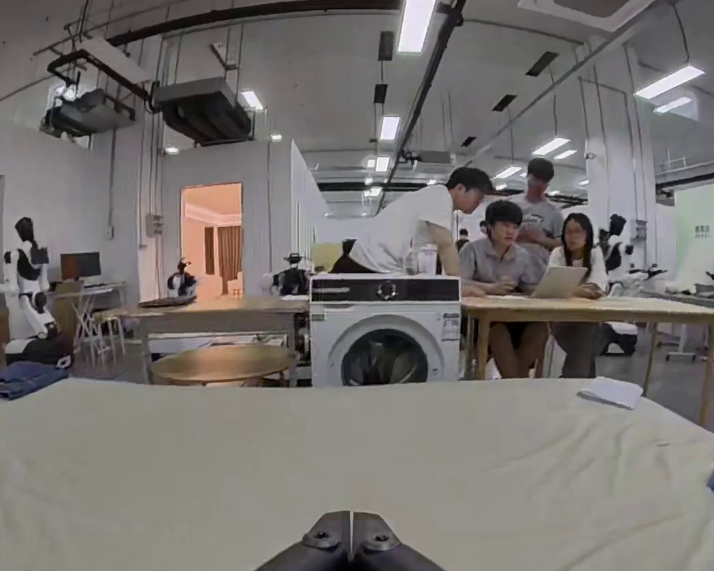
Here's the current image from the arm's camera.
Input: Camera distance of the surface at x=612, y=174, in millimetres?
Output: 5505
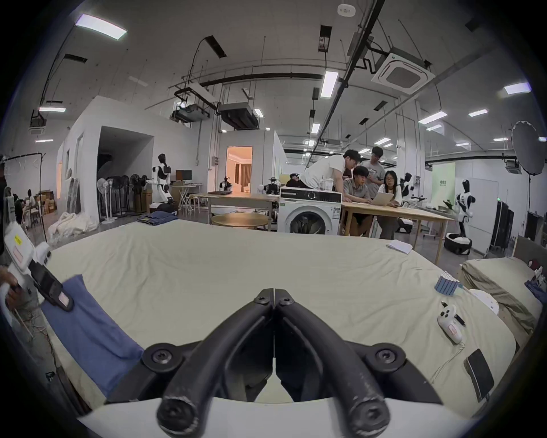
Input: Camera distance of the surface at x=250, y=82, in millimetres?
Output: 4927
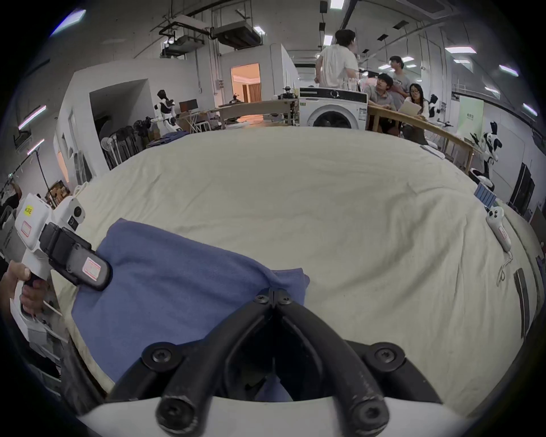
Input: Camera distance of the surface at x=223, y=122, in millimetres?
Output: 1554
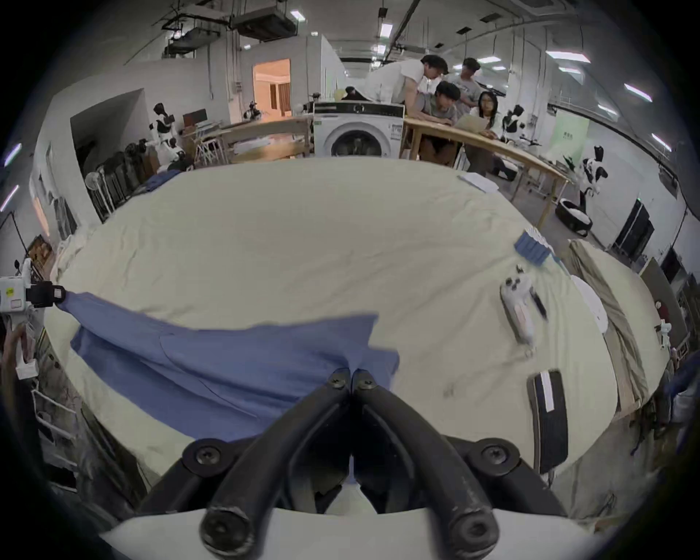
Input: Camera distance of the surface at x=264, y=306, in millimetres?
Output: 285
